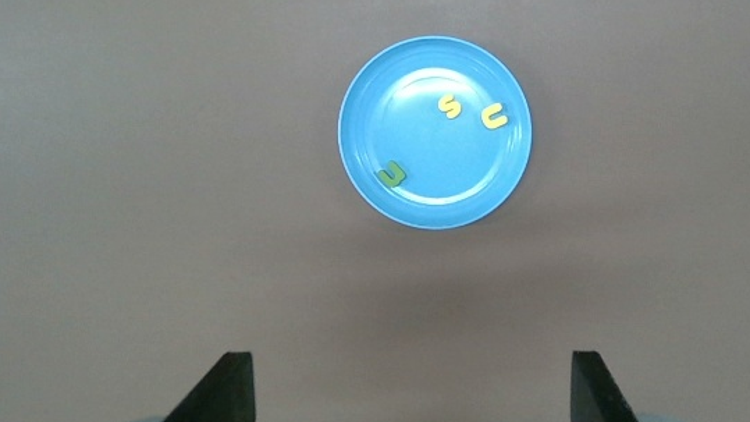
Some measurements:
**Question:** How far apart are the fingertips and the blue plate seen at (436, 112)? I need it in mm. Roughly is fine.
**Answer:** The gap is 420 millimeters.

